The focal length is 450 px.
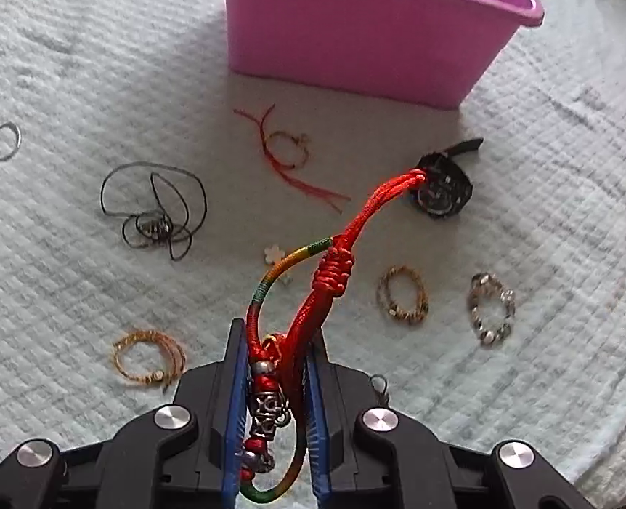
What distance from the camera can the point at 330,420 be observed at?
3.07 inches

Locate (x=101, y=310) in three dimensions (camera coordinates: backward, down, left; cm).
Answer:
(-36.3, 5.3, 18.7)

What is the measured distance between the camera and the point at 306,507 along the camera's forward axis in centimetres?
32.8

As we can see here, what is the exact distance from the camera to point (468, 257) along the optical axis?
1.488 ft

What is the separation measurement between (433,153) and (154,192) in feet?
0.981

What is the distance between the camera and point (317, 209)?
44.4 cm

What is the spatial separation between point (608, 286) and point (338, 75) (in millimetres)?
428

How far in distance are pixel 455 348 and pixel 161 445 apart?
15.13 inches

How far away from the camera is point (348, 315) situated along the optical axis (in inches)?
15.97

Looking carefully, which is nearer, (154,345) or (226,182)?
(154,345)

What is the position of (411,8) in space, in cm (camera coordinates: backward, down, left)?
(-38.0, -23.6, -10.1)

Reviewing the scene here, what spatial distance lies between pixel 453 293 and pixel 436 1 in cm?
28.8

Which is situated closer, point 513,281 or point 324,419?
point 324,419

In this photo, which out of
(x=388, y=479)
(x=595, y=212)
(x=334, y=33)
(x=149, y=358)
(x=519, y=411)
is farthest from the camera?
(x=595, y=212)

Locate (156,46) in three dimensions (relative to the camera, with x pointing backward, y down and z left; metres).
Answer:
(-0.500, -0.265, 0.197)

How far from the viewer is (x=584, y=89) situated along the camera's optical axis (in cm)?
63.8

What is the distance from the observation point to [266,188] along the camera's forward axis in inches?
17.47

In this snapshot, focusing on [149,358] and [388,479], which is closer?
[388,479]

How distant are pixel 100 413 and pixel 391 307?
10.86 inches

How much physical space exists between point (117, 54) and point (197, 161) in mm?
202

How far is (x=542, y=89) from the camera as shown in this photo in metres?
0.607

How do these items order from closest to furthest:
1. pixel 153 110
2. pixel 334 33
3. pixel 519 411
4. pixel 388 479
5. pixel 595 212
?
pixel 388 479, pixel 519 411, pixel 334 33, pixel 153 110, pixel 595 212

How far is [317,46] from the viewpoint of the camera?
1.469 feet
